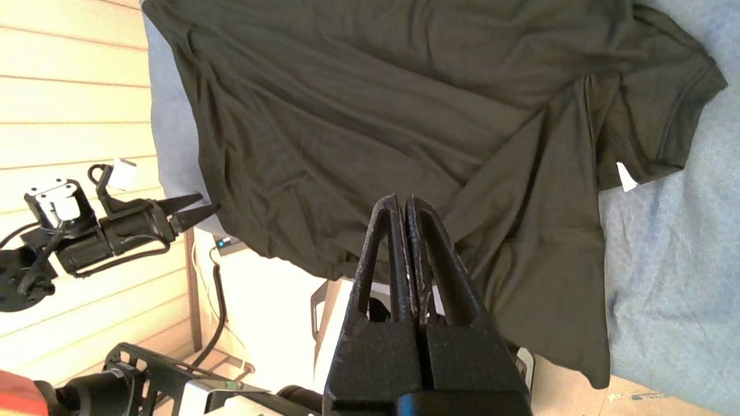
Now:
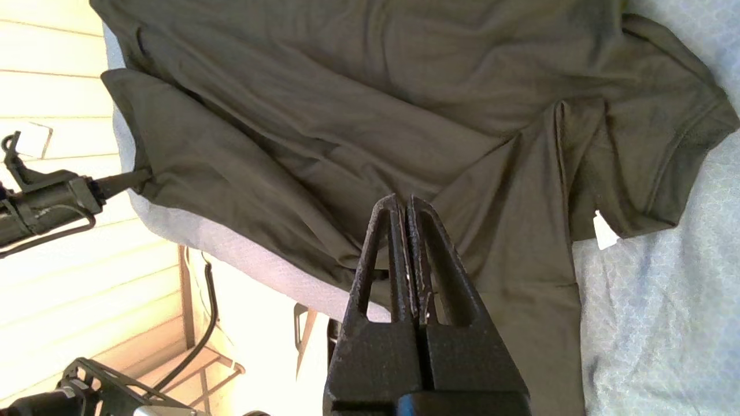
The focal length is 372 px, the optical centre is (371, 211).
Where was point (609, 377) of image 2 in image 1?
[627, 307]
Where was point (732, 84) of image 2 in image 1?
[718, 55]
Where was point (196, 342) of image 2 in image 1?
[204, 344]
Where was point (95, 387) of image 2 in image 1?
[140, 368]
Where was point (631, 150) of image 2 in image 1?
[642, 112]
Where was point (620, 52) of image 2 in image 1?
[630, 34]
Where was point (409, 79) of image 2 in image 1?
[451, 65]
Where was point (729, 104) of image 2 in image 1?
[718, 69]
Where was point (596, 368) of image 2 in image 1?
[616, 301]
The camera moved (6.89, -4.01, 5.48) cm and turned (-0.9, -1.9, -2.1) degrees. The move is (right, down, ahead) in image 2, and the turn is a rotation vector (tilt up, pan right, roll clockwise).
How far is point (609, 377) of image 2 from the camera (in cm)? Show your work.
In image 1: (627, 307)
Lens distortion: small
Corrected for the turn = (627, 307) rotated by (0.9, 1.9, 2.1) degrees = (641, 313)
Disparity in y = 313 - 377 = -64 px
Pixels from centre = 313 - 211 = 102 px
Depth = (focal length * move down - pixels from centre * move ahead) / disparity = (372 * (-4.01) - 102 * 5.48) / (-64) = (-1491.72 - 558.96) / (-64) = -2050.68 / (-64) = 32.0 cm
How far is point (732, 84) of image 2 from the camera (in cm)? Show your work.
In image 1: (718, 55)
Lens distortion: small
Corrected for the turn = (718, 55) rotated by (0.9, 1.9, 2.1) degrees = (750, 56)
Disparity in y = 56 - 84 = -28 px
Pixels from centre = 56 - 211 = -155 px
Depth = (focal length * move down - pixels from centre * move ahead) / disparity = (372 * (-4.01) - (-155) * 5.48) / (-28) = (-1491.72 - (-849.4)) / (-28) = -642.32 / (-28) = 22.9 cm
